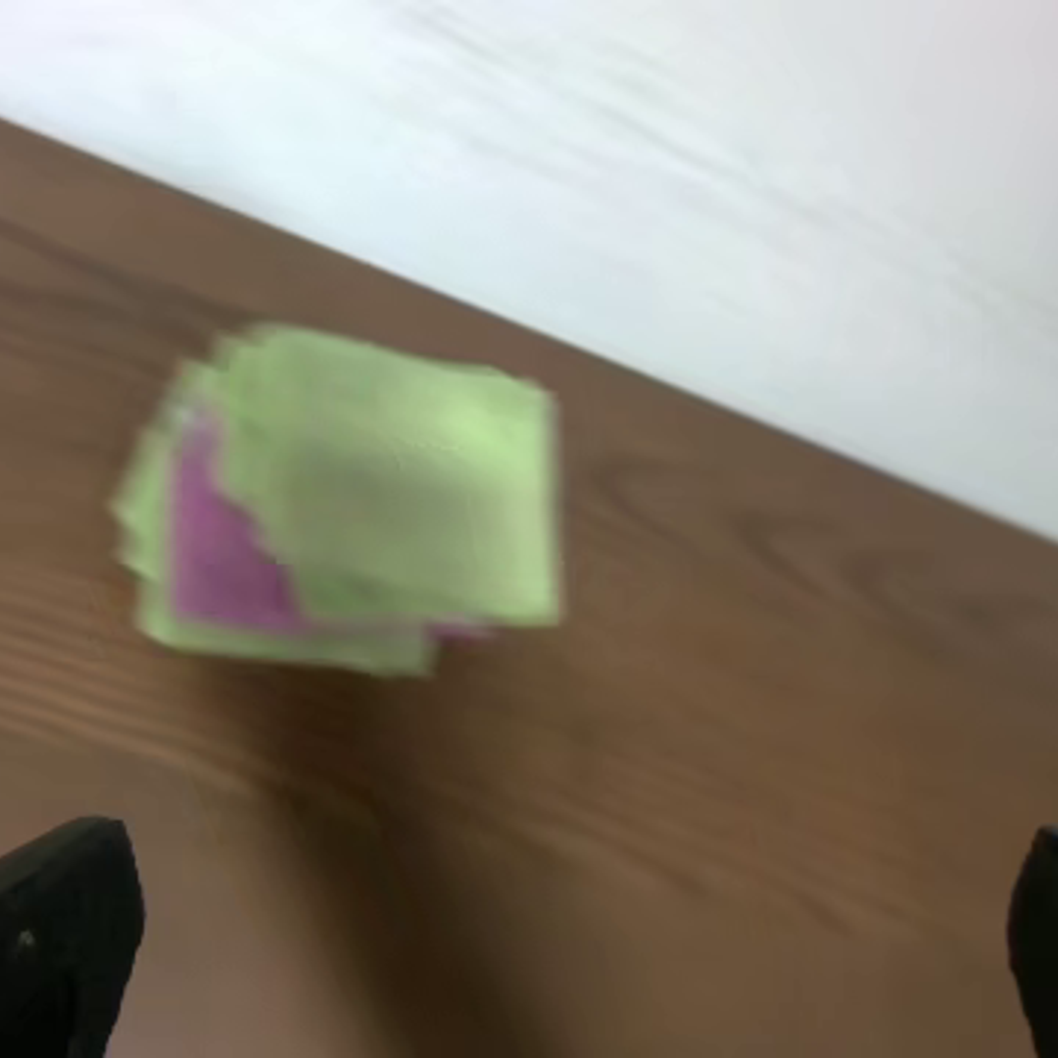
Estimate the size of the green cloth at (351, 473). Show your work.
Actual span ≈ 15.8 cm
Edge pixels: (221, 470), (556, 480)
Span in pixels = sqrt((556 - 221)^2 + (480 - 470)^2) = 335 px
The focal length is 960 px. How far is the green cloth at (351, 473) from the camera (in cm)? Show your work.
Depth = focal length * actual span / span in pixels = 960 * 15.8 / 335 = 45.3 cm
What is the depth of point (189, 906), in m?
0.409
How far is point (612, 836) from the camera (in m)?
0.507
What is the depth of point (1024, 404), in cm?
72.3
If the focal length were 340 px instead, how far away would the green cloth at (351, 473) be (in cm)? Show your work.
Depth = focal length * actual span / span in pixels = 340 * 15.8 / 335 = 16.0 cm
